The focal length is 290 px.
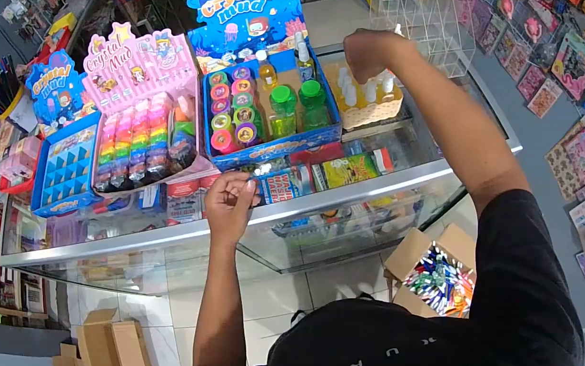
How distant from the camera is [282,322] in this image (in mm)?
1344

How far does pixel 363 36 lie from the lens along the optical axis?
0.40m

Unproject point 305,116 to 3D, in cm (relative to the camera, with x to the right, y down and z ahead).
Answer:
(2.5, -12.8, 56.3)

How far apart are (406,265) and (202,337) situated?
70.5 centimetres

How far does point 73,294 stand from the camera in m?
1.55

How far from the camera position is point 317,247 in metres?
1.56

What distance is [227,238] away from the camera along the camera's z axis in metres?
0.46

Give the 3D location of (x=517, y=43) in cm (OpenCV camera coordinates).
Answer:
(109.2, -65.1, 98.4)

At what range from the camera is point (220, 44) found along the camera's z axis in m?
0.55

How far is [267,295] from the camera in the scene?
1412 mm

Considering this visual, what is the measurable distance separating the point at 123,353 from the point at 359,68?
1.60 m

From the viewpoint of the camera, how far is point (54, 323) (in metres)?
1.44

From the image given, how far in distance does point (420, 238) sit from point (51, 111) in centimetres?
118.7

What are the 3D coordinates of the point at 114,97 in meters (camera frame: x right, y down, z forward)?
(-0.425, -0.197, 0.583)

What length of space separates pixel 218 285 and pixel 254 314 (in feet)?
3.44

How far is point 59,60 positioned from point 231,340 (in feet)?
2.45

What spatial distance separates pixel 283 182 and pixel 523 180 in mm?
560

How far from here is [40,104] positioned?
1.854ft
